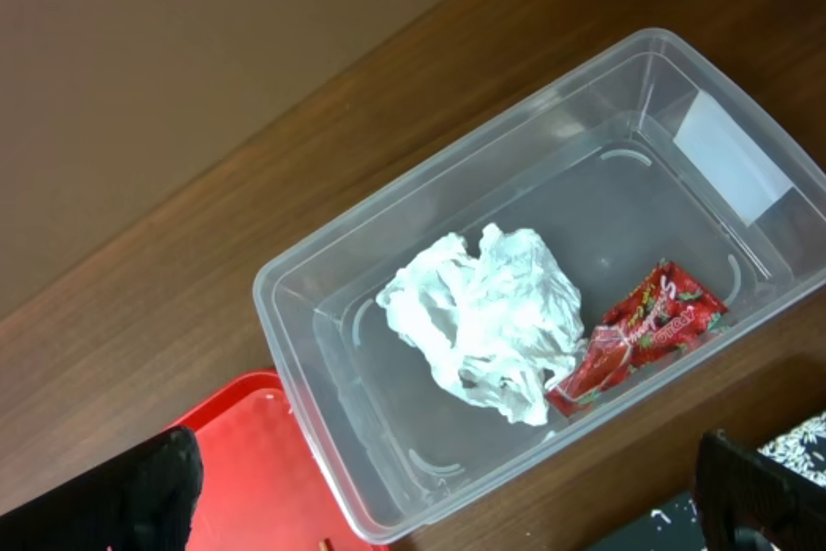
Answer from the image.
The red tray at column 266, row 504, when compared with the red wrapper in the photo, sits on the left.
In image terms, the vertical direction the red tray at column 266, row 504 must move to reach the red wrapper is up.
